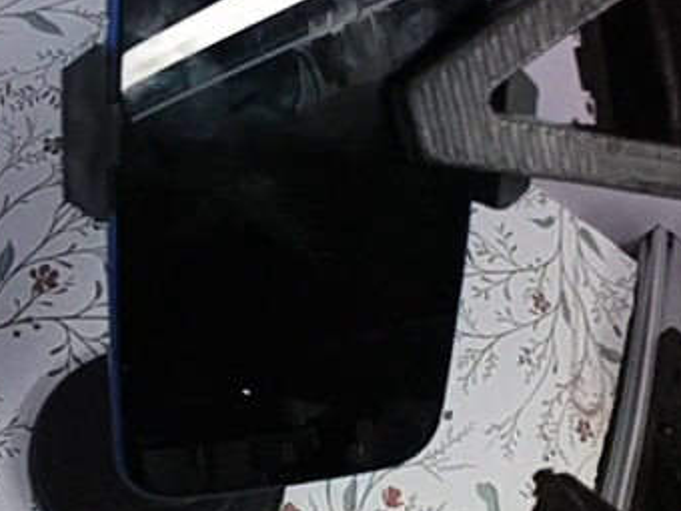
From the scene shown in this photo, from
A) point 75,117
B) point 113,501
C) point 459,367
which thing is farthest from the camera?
point 459,367

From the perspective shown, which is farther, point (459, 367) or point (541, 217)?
point (541, 217)

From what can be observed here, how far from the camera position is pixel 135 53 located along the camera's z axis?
10.0 cm

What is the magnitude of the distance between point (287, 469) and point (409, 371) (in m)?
0.032

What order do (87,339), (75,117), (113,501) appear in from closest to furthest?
(75,117), (113,501), (87,339)

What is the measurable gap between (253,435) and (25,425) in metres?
0.196

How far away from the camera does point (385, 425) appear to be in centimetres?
14.0

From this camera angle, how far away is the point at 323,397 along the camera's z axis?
0.132 metres

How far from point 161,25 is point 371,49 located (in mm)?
37

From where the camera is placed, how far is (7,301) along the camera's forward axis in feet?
0.999

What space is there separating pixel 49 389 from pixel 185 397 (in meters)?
0.202

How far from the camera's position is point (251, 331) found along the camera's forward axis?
0.401 ft

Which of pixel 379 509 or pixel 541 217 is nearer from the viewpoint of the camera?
pixel 379 509

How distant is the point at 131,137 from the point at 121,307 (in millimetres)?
30

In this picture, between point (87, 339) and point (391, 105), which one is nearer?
point (391, 105)

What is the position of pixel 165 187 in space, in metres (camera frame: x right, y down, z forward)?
(-0.029, -0.011, 0.109)

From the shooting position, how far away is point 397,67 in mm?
118

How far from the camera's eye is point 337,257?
12.4 centimetres

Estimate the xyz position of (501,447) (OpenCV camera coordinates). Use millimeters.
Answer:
(93, 110, 374)

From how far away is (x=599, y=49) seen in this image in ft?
0.473

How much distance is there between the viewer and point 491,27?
113mm

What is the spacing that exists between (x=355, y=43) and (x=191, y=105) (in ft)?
0.100

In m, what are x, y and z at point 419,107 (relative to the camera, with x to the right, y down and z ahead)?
(0.014, -0.025, 0.115)
